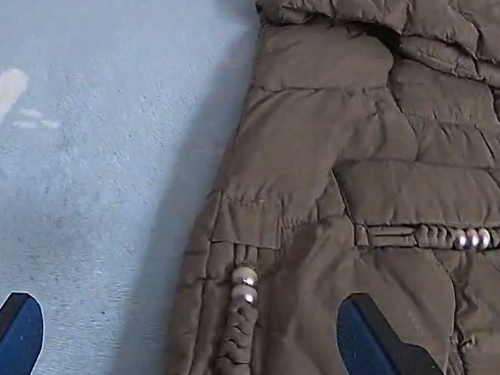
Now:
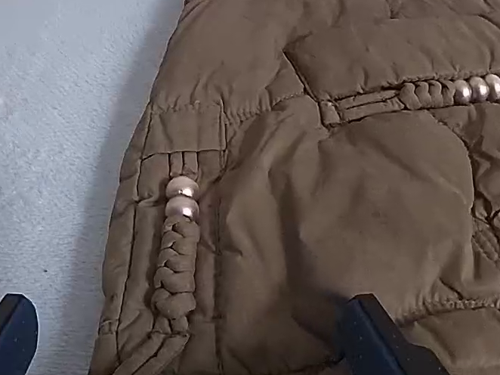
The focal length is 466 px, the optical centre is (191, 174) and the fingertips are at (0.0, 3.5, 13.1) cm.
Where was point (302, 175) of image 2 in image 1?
[341, 287]
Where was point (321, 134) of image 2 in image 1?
[354, 254]
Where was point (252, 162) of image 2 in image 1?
[304, 267]
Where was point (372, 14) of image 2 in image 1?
[405, 152]
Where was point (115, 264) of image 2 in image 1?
[185, 330]
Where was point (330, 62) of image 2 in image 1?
[369, 192]
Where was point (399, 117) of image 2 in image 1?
[411, 252]
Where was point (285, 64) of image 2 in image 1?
[333, 183]
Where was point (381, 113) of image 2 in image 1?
[399, 245]
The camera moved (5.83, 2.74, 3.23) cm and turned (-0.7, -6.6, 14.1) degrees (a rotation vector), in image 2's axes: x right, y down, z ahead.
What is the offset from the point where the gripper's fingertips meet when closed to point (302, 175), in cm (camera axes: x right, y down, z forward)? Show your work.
In image 1: (341, 287)
Lens distortion: too large to triangulate
Estimated depth ≈ 14.9 cm
Right of the camera = (x − centre x) × depth / focal length = (302 − 191) × 14.9 / 466 = 3.5 cm
Down from the camera = (y − centre y) × depth / focal length = (175 − 174) × 14.9 / 466 = 0.0 cm
From the fingertips = (right, down, depth) − fingertips = (3.5, 0.0, 14.9) − (0.0, 3.5, 13.1) = (3.5, -3.5, 1.8) cm
If I closed now, would that point be between the fingertips? no
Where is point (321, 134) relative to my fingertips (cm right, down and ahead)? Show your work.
In image 1: (354, 254)
Lens distortion: too large to triangulate
Estimated depth ≈ 16.0 cm
Right of the camera = (x − centre x) × depth / focal length = (321 − 191) × 16.0 / 466 = 4.5 cm
Down from the camera = (y − centre y) × depth / focal length = (134 − 174) × 16.0 / 466 = -1.4 cm
From the fingertips = (right, down, depth) − fingertips = (4.5, -1.4, 16.0) − (0.0, 3.5, 13.1) = (4.5, -4.9, 2.9) cm
If I closed now, would that point be between the fingertips? no
